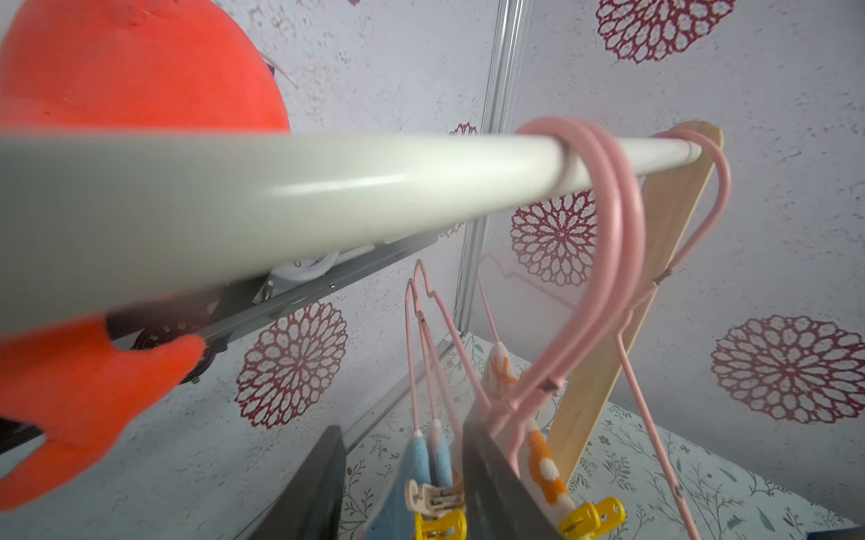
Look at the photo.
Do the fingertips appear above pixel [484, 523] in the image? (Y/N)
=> Y
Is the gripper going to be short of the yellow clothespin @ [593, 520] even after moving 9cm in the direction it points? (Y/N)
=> N
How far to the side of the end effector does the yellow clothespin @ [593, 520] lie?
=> right 12.1cm
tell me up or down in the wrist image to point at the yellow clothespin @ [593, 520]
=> down
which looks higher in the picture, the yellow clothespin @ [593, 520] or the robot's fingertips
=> the robot's fingertips
